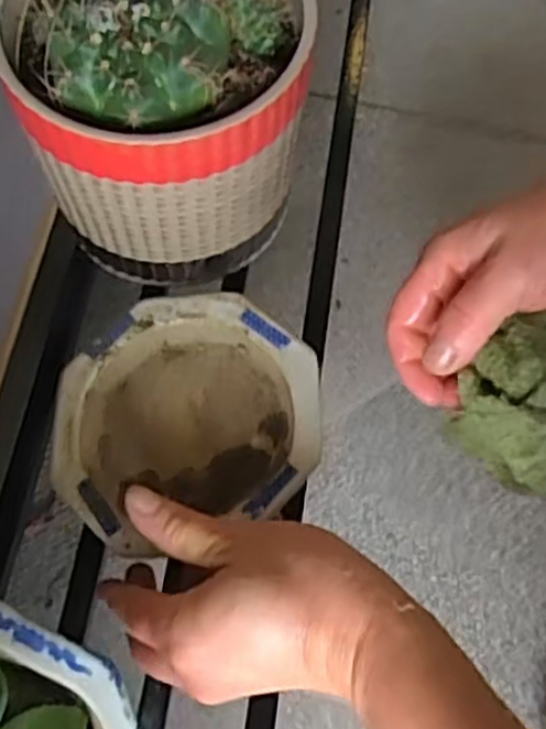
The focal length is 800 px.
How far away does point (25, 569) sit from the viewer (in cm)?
49.2

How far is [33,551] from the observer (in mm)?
497

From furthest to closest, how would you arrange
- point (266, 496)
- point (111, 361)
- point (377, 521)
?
point (377, 521) > point (111, 361) > point (266, 496)

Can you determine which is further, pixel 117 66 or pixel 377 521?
pixel 377 521

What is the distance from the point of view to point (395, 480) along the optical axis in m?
0.516

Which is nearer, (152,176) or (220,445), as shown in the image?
(152,176)

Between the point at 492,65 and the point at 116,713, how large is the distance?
0.558 m

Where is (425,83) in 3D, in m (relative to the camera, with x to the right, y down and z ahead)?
(0.123, -0.227, 0.625)

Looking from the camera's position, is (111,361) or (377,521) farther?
(377,521)

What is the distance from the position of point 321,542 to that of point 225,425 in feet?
0.295

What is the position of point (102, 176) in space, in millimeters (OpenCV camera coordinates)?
(-72, -79, 327)

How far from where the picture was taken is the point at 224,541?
1.074 ft

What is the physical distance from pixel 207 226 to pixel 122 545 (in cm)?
14.9

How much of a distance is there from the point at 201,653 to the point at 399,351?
148 mm

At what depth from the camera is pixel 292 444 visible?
37.7 centimetres

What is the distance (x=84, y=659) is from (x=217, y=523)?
0.255 ft

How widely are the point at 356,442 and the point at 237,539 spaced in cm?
20.9

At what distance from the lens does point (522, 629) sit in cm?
48.8

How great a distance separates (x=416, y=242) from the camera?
1.880 ft

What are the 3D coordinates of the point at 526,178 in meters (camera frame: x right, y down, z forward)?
(0.192, -0.141, 0.599)

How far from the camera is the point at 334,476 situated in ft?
1.684

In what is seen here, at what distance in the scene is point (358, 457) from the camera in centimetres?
52.1

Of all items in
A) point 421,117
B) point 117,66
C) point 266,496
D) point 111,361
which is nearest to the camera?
point 117,66
